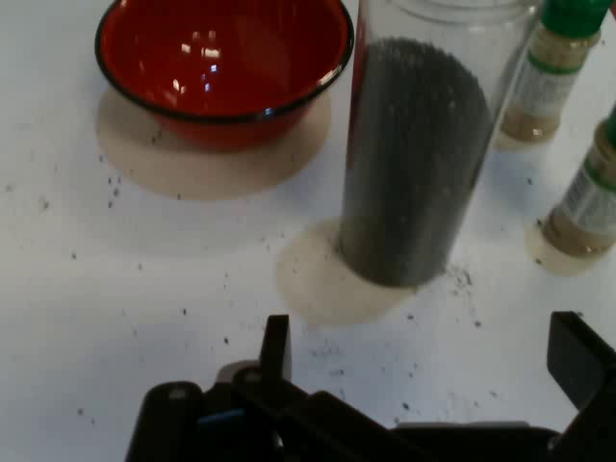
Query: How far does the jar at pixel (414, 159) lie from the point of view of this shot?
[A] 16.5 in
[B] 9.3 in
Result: B
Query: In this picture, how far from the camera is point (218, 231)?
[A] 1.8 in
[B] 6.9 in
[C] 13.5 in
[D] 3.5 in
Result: C
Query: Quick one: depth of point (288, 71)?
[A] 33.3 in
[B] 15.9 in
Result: B
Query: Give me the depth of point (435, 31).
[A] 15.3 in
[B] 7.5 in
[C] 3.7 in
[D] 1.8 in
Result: B
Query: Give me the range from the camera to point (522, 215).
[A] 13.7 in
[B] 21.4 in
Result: A
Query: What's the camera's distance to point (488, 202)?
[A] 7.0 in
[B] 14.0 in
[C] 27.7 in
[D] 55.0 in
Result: B
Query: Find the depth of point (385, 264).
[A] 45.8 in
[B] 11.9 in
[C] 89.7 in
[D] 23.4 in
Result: B
